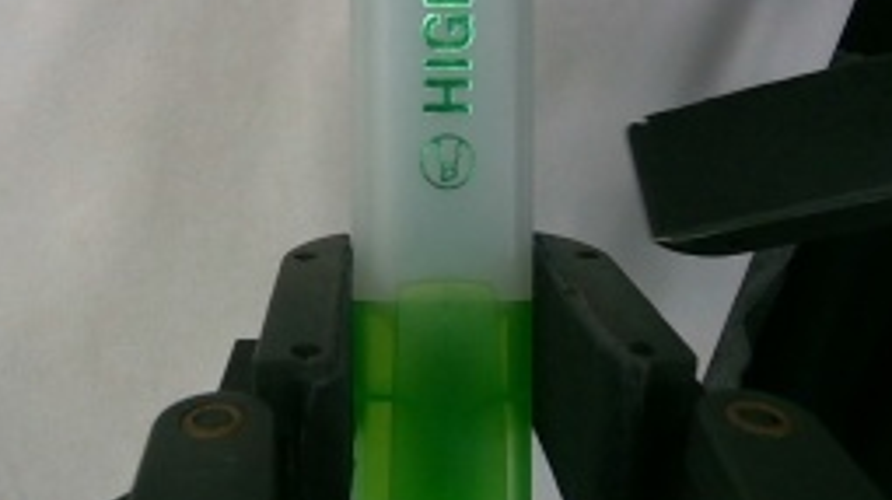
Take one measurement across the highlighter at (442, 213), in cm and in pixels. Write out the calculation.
True span ≈ 2.0 cm
Endpoints: (355, 213), (529, 213)
Span in the image = 529 - 355 = 174 px
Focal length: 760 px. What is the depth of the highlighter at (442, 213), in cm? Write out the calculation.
Distance from the camera = focal length × true span / span in the image = 760 × 2.0 / 174 = 8.7 cm
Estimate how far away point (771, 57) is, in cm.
17.2
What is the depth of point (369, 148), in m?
0.09
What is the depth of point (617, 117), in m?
0.17
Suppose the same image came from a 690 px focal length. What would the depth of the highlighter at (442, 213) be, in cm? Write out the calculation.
Distance from the camera = focal length × true span / span in the image = 690 × 2.0 / 174 = 7.9 cm
